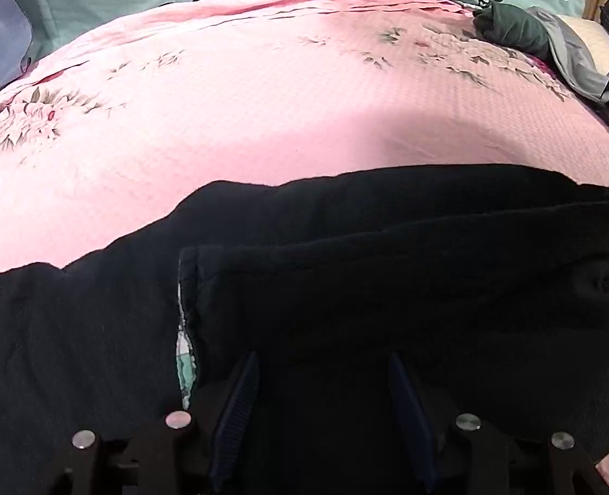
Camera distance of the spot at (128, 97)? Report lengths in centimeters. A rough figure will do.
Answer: 28
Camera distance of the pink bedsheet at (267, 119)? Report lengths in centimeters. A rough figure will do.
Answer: 24
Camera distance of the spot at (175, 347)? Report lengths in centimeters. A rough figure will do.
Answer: 11
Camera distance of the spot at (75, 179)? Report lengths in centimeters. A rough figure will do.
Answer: 22
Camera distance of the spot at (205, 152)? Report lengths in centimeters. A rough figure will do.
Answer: 22
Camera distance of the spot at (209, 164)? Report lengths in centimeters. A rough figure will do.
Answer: 22
